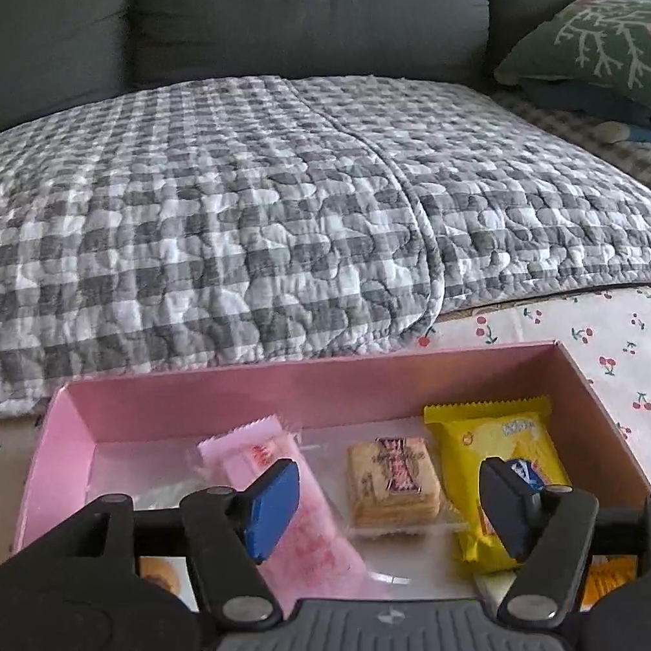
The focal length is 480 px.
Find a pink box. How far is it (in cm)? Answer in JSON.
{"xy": [68, 426], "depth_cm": 18.3}
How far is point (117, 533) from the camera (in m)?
0.075
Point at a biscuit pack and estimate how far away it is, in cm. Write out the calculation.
Position in the image: (393, 488)
Endpoints: (349, 484), (438, 479)
Size in the image = sqrt((438 - 349)^2 + (484 - 479)^2) = 89 px
True size ≈ 3.6 cm
Distance from the camera = focal length * true size / size in the image = 480 * 3.6 / 89 = 19.4 cm
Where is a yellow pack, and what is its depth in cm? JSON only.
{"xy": [473, 438], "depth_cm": 21.3}
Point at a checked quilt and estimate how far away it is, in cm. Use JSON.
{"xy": [263, 207], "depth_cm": 26.4}
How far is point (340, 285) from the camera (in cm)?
25.7
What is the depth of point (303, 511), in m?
0.172
